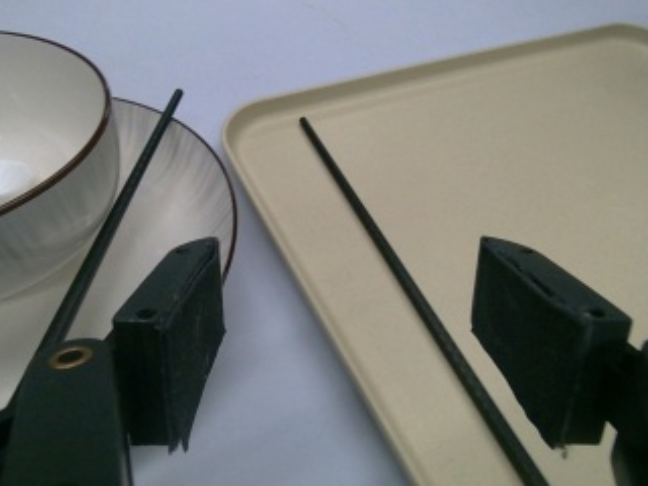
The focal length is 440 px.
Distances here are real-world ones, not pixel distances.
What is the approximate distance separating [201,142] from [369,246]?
9.3cm

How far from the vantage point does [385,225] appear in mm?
221

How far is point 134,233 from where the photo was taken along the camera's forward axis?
0.644ft

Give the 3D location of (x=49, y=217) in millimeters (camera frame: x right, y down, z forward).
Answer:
(-84, -8, 129)

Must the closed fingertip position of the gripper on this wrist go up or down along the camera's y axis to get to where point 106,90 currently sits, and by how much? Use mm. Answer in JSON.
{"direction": "up", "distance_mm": 63}

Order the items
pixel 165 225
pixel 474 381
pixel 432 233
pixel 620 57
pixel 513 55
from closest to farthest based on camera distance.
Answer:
pixel 474 381
pixel 165 225
pixel 432 233
pixel 513 55
pixel 620 57

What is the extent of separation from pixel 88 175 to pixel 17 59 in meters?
0.079

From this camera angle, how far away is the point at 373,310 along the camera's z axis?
0.622 feet

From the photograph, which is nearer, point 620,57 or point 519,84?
point 519,84

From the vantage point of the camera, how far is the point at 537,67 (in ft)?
1.097

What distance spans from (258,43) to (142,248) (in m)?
0.201

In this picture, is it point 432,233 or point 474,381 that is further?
point 432,233

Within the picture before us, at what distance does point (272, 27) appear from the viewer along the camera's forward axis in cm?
33.9

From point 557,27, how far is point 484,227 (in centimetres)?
26.8

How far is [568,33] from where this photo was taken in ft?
1.159

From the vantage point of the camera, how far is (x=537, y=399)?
3.05 inches

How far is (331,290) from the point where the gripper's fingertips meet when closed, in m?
0.080

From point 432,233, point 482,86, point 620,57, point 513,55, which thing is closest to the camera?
point 432,233

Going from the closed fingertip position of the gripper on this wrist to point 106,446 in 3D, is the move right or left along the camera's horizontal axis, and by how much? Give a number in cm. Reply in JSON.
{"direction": "left", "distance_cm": 2.9}

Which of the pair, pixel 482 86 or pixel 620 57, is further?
pixel 620 57

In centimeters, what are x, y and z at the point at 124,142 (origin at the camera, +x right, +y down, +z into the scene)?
(-9.9, -5.0, 21.4)

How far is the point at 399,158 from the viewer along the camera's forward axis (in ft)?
0.831

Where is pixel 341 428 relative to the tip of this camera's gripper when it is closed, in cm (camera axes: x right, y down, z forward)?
(0.2, 6.0, 4.6)

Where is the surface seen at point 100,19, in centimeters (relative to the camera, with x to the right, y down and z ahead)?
(-17.0, -16.9, 32.3)

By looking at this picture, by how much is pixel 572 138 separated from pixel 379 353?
0.203m

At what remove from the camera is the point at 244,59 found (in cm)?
30.6

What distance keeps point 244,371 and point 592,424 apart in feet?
0.407
